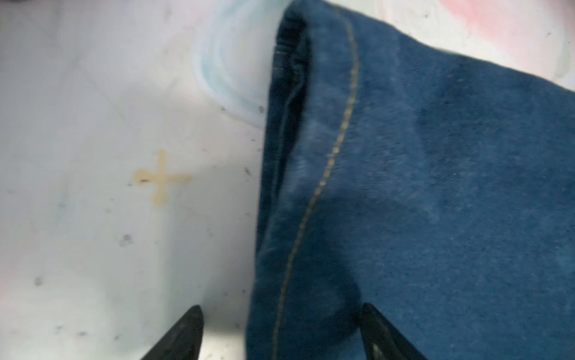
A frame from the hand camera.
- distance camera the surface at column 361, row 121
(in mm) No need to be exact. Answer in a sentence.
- The surface at column 361, row 121 sits about 79 mm away.
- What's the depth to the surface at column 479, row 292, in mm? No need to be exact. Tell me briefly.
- Around 110 mm.
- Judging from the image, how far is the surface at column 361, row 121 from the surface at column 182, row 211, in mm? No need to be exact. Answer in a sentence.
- That's roughly 87 mm.
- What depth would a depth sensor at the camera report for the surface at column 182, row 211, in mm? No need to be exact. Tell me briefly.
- Roughly 96 mm.
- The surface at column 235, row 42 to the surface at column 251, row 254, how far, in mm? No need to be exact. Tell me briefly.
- About 97 mm apart.
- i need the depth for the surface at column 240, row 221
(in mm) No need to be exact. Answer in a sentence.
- I'd estimate 101 mm.
